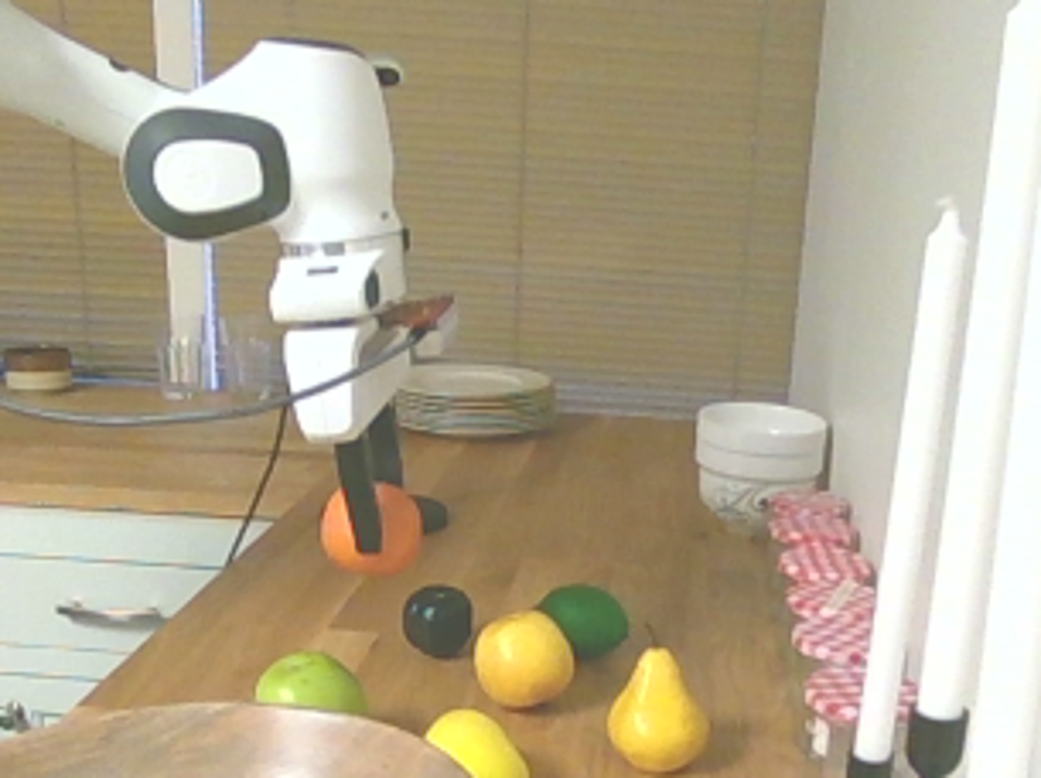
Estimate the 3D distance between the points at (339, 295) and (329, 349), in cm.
3.6
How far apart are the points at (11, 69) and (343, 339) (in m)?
0.31
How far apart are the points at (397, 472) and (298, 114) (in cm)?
27.8
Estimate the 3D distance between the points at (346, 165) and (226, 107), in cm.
8.3
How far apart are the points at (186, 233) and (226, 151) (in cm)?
6.4
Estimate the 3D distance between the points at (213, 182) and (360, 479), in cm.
22.2
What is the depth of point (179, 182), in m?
0.86
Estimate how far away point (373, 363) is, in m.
0.95
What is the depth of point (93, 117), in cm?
95.8
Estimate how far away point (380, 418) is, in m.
1.01
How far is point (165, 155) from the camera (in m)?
0.86
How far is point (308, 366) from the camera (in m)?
0.87
